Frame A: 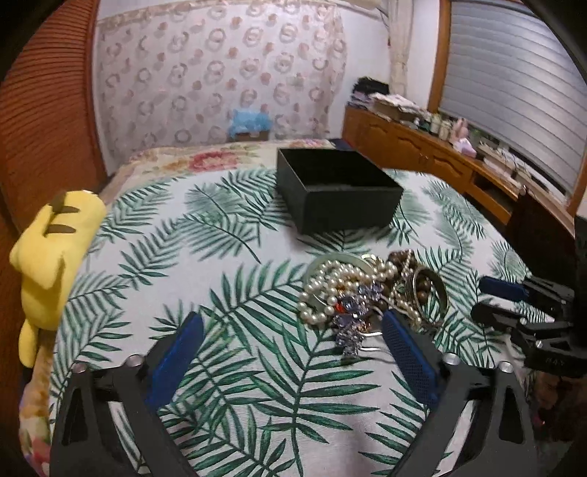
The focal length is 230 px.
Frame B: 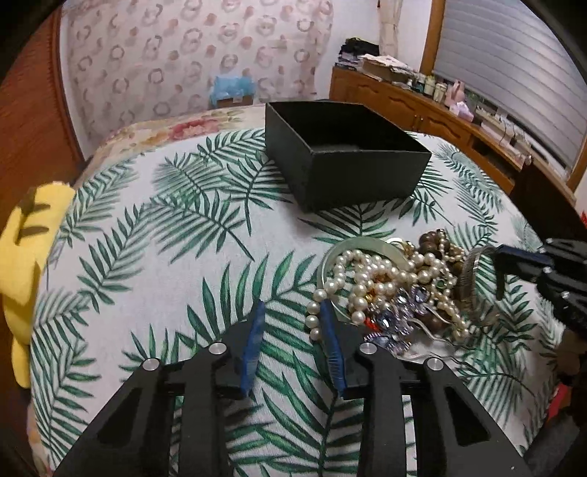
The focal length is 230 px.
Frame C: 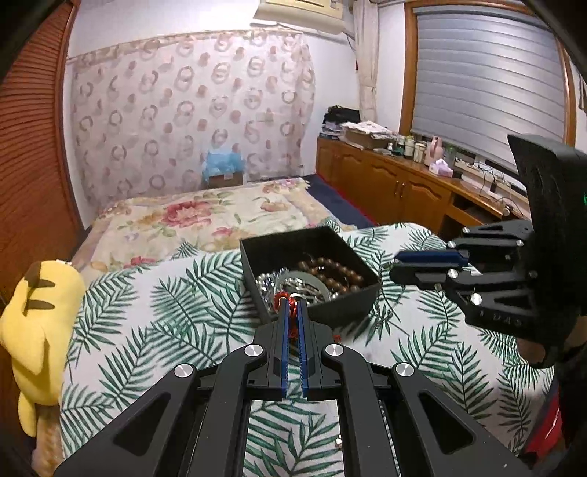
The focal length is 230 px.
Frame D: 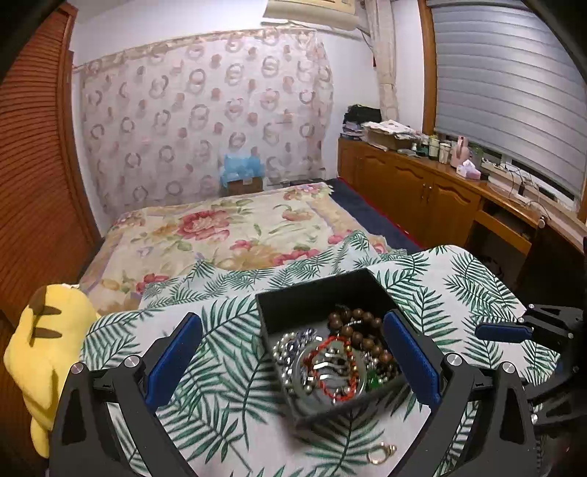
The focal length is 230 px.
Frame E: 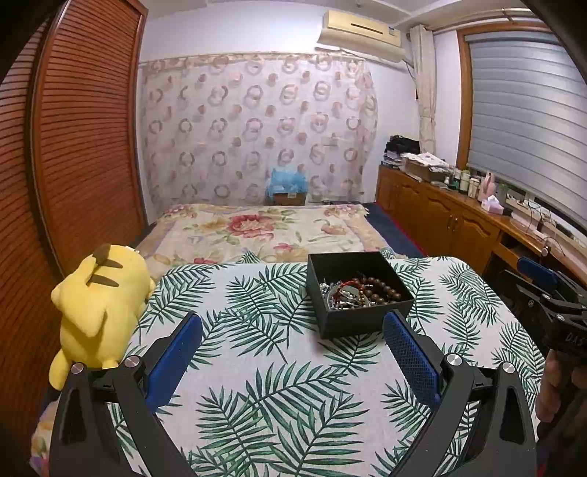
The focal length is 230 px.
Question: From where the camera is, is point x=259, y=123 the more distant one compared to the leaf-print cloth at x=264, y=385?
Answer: Yes.

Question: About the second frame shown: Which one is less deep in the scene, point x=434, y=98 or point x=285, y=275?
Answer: Point x=285, y=275.

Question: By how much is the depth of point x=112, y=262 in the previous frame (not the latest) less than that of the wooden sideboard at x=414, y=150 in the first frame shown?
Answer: 64.5 centimeters.

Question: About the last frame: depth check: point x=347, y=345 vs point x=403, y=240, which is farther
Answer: Point x=403, y=240.

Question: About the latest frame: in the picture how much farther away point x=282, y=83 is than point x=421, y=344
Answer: About 157.0 centimeters.

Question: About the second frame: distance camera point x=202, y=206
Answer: About 18.0 centimeters.

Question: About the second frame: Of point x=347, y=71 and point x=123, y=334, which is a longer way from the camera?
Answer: Point x=347, y=71.

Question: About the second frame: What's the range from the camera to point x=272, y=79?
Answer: About 158.7 centimeters.

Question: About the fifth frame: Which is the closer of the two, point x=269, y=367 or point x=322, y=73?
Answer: Point x=269, y=367.

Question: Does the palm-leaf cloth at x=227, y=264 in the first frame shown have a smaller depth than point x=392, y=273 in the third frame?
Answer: No.

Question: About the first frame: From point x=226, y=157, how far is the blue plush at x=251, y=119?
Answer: About 94.1 centimeters.

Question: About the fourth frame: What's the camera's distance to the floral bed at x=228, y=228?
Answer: About 101.1 centimeters.

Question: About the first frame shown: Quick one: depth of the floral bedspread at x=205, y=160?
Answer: About 108.4 centimeters.

